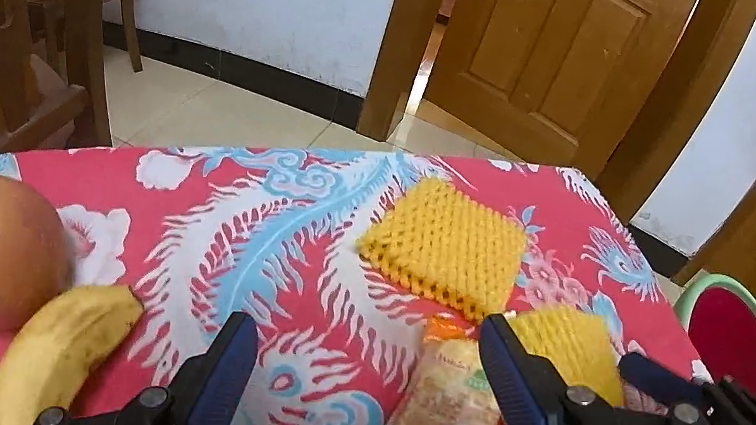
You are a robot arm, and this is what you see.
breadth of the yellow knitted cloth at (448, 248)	8.0 cm
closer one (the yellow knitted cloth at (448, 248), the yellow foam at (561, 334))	the yellow foam
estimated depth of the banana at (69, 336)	10.6 cm
